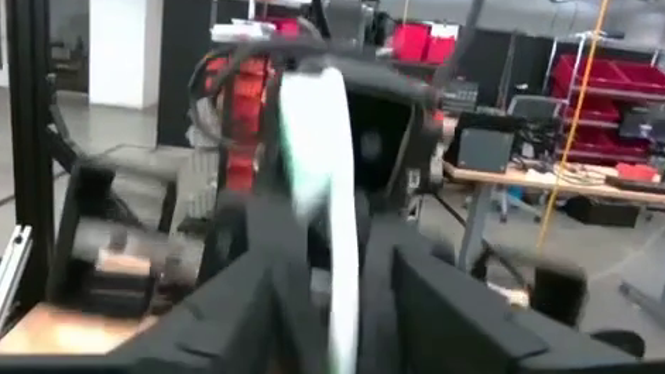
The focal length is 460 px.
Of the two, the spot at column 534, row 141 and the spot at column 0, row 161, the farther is the spot at column 0, row 161.
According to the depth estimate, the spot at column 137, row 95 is 5.05 m from the camera.
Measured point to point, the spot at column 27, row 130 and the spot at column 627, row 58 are 5.81 m apart.
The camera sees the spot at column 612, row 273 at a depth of 3.25 m.
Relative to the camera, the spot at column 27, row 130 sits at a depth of 0.49 m.
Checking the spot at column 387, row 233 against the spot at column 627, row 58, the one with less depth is the spot at column 387, row 233.
